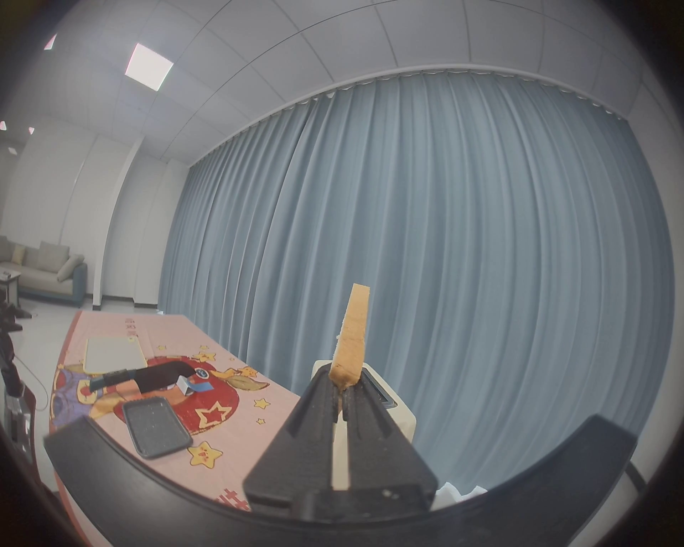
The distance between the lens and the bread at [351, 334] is 3.5 in.
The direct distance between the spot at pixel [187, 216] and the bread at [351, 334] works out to 129.5 in.
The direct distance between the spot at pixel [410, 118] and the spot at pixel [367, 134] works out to 12.4 in.
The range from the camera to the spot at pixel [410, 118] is 37.7 in.
